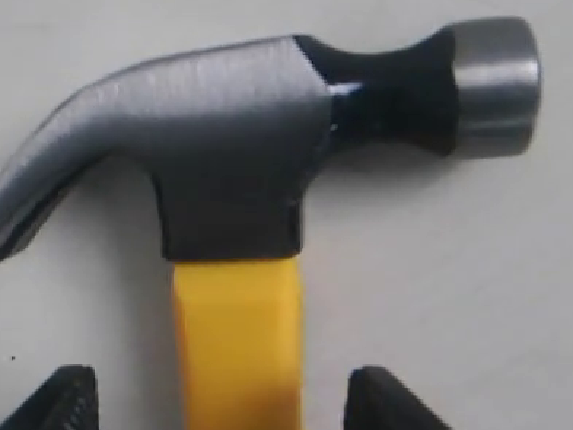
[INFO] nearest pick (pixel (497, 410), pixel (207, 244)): pixel (207, 244)
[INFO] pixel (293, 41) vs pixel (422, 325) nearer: pixel (293, 41)
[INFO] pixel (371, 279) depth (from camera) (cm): 15
